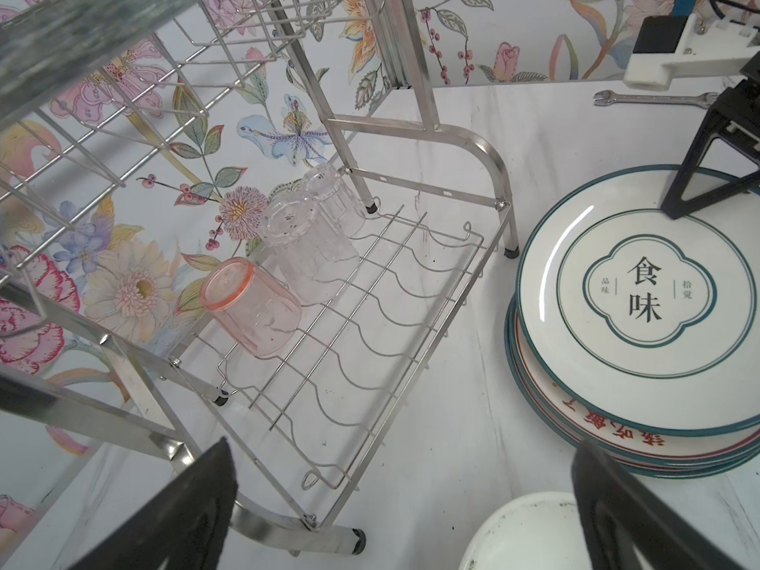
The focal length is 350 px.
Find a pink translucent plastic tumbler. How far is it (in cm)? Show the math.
Position in the image: (257, 309)
Edges: (214, 270), (289, 339)
Apparent span = √((289 - 214)² + (339 - 270)²) = 102 px
Actual span ≈ 9.8 cm
Distance = focal length × actual span / apparent span = 350 × 9.8 / 102 = 33.6 cm
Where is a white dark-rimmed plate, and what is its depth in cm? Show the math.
Position in the image: (670, 313)
Edges: (644, 428), (704, 209)
Apparent span = √((704 - 644)² + (428 - 209)²) = 227 px
Actual span ≈ 17.1 cm
Distance = focal length × actual span / apparent span = 350 × 17.1 / 227 = 26.4 cm
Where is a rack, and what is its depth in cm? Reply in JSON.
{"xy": [335, 386], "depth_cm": 37.8}
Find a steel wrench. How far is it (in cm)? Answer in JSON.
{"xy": [605, 98], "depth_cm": 51.5}
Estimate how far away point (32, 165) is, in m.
0.38
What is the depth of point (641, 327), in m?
0.28
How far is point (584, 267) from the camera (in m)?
0.30
